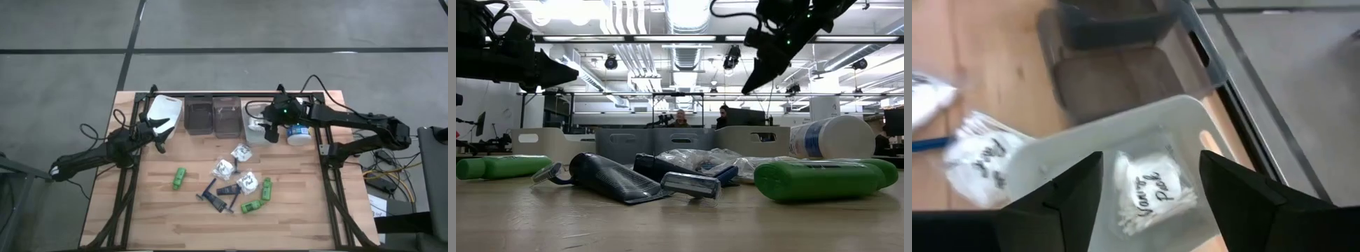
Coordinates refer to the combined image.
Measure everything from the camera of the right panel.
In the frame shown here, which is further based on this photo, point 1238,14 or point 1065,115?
point 1238,14

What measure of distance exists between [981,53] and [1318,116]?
6.612 ft

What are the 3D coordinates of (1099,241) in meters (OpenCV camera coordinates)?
(-0.037, 0.120, 0.235)

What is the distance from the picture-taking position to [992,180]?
0.226 m

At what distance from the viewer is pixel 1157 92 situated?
13.06 inches

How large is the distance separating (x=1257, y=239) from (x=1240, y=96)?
311 mm

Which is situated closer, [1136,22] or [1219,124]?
[1136,22]

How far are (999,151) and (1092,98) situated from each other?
0.127 meters

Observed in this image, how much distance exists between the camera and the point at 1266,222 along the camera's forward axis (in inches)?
2.47

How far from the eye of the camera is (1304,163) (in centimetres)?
141.6

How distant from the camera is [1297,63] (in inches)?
71.29

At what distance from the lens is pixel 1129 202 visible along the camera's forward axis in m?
0.210

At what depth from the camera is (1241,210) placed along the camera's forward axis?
2.91 inches

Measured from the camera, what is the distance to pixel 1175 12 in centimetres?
32.2

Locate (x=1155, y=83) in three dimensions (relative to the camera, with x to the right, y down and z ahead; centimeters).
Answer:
(2.9, -6.1, 33.6)

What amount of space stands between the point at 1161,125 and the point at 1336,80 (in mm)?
2255

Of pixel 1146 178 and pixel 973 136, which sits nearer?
pixel 1146 178
